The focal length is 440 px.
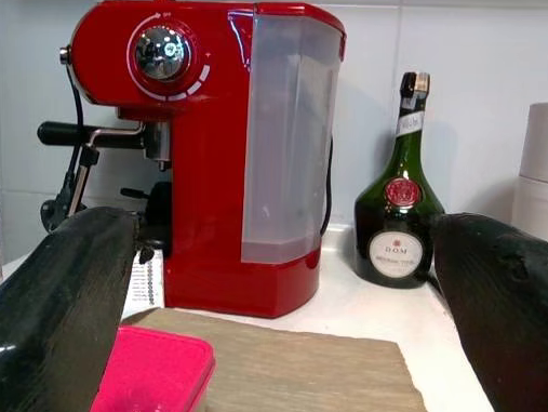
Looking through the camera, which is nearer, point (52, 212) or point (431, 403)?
point (431, 403)

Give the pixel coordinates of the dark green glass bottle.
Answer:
(399,208)

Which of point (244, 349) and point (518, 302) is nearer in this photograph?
point (518, 302)

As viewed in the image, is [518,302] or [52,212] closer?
[518,302]

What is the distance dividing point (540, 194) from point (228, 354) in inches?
11.65

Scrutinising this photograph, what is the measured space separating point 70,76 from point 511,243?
1.307 ft

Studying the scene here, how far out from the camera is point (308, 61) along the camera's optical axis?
36.5 centimetres

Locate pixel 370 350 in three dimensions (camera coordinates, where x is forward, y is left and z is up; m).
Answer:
(0.355, -0.075, -0.114)

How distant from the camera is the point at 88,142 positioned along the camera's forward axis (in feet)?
1.334

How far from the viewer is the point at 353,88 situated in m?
0.553

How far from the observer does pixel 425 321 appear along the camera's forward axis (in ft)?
1.367

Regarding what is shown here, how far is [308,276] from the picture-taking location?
433 mm

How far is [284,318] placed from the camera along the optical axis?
404mm

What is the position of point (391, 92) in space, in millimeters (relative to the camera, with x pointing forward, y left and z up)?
(550, -148, 144)

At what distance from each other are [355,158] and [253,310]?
261 millimetres

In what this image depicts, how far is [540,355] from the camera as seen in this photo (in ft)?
0.223

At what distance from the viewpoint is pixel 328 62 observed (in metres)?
0.381
